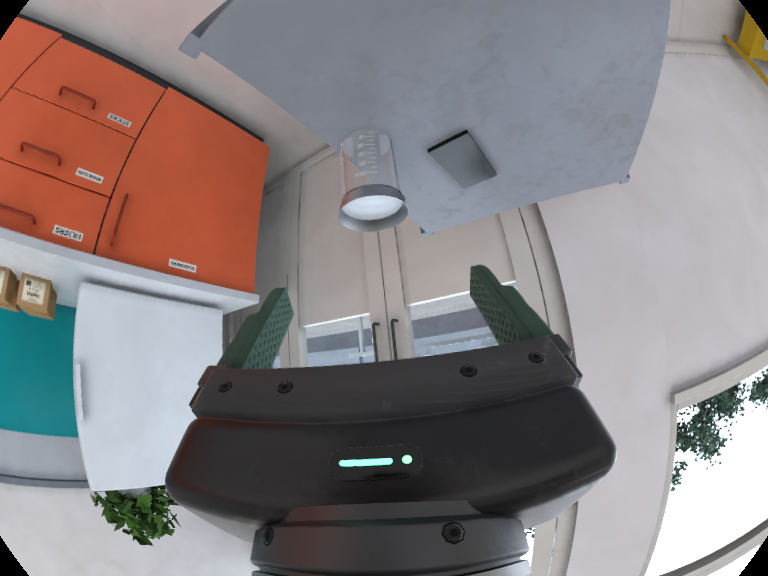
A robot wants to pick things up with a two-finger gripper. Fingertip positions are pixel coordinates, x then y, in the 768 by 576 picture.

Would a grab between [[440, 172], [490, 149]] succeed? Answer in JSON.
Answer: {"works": true}

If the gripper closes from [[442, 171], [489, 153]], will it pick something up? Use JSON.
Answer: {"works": true}

